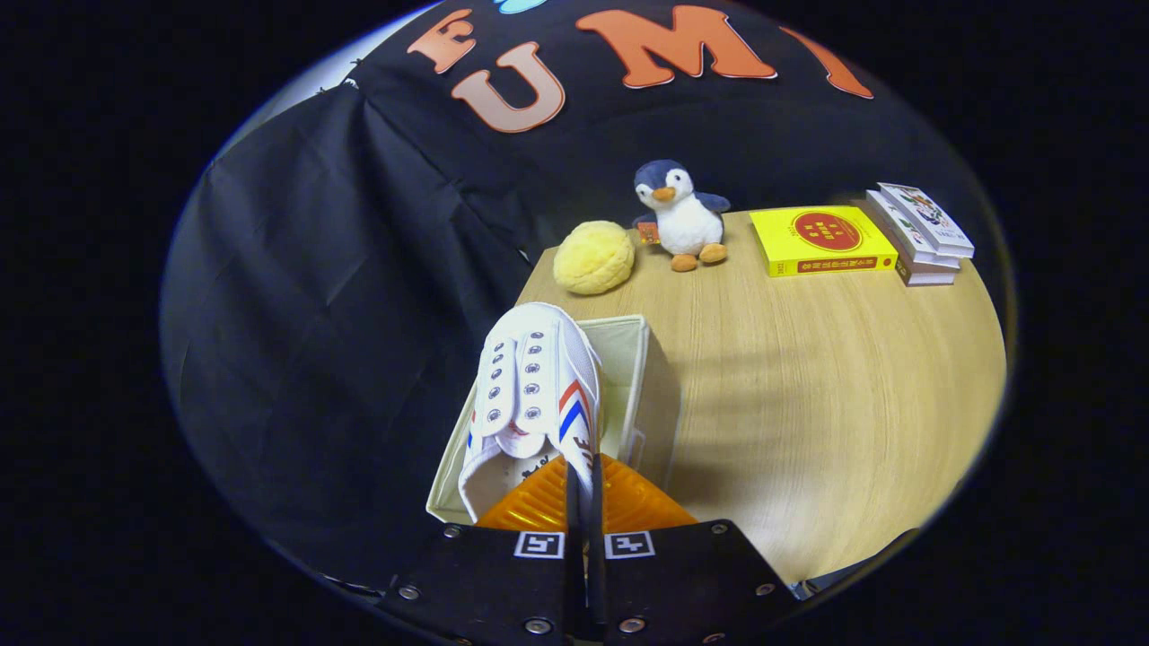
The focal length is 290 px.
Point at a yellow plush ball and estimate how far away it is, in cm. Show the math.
Position in the image: (596, 249)
Edges: (555, 257), (633, 257)
Size in pixels = 633 - 555 = 78 px
True size ~ 14.3 cm
Distance from the camera = focal length * true size / size in pixels = 290 * 14.3 / 78 = 53.2 cm
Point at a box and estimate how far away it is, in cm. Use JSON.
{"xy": [640, 393], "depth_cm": 22.8}
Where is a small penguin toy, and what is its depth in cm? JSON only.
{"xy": [688, 209], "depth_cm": 43.4}
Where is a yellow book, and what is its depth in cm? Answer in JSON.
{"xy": [820, 239], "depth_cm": 35.5}
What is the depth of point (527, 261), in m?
1.085
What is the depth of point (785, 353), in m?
0.323
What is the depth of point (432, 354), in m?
0.896
